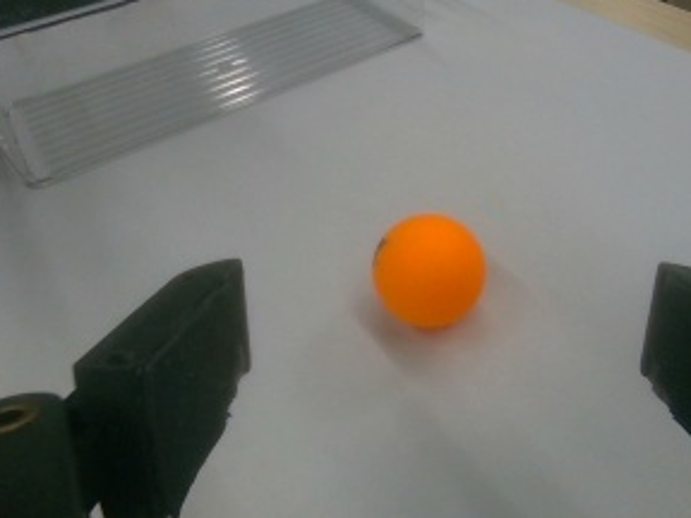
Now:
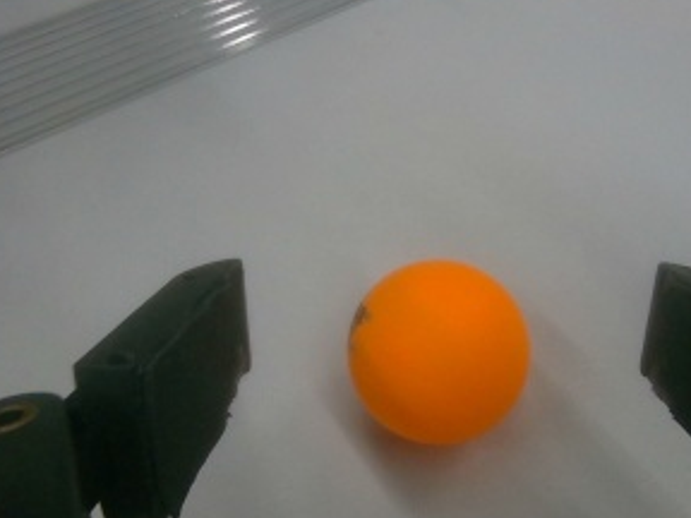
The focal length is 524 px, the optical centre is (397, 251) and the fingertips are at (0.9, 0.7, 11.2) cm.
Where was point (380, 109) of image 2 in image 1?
[385, 135]
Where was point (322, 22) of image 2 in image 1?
[338, 73]
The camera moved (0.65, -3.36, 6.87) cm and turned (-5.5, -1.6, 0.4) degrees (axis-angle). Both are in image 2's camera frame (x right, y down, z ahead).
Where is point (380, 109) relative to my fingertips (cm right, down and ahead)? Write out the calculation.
Match in image 1: (385, 135)
Lens distortion: small
With the camera's turn undone = (385, 135) rotated by (5.5, 1.6, -0.4) degrees = (399, 81)
Parallax in y = 81 - 109 = -28 px
Pixels from centre = 81 - 251 = -170 px
Depth = (focal length * move down - pixels from centre * move ahead) / parallax = (524 * (-3.36) - (-170) * 6.87) / (-28) = (-1760.64 - (-1167.9)) / (-28) = -592.74 / (-28) = 21.2 cm
Right of the camera = (x - centre x) * depth / focal length = (380 - 397) * 21.2 / 524 = -0.7 cm
Down from the camera = (y - centre y) * depth / focal length = (109 - 251) * 21.2 / 524 = -5.7 cm
Offset = (right, down, depth) - fingertips = (-0.7, -5.7, 21.2) - (0.9, 0.7, 11.2) = (-1.6, -6.4, 10.0) cm
Between the fingers? no
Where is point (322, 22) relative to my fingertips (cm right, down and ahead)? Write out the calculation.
Match in image 1: (338, 73)
Lens distortion: small
With the camera's turn undone = (338, 73) rotated by (5.5, 1.6, -0.4) degrees = (349, 16)
Parallax in x = 349 - 322 = 27 px
Pixels from centre = 349 - 397 = -48 px
Depth = (focal length * move right - pixels from centre * move ahead) / parallax = (524 * 0.65 - (-48) * 6.87) / 27 = (340.6 - (-329.76)) / 27 = 670.36 / 27 = 24.8 cm
Right of the camera = (x - centre x) * depth / focal length = (322 - 397) * 24.8 / 524 = -3.5 cm
Down from the camera = (y - centre y) * depth / focal length = (22 - 251) * 24.8 / 524 = -10.8 cm
Offset = (right, down, depth) - fingertips = (-3.5, -10.8, 24.8) - (0.9, 0.7, 11.2) = (-4.4, -11.5, 13.6) cm
Between the fingers? no
